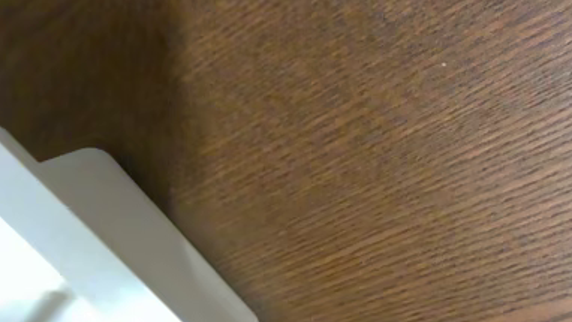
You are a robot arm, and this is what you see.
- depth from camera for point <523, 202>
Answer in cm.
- 12.4 centimeters.
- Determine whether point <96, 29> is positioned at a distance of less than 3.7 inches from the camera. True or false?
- False.
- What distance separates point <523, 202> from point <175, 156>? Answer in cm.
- 9.8 centimeters.
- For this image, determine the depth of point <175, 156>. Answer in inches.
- 5.7 inches.
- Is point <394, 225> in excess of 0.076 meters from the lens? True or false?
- True.
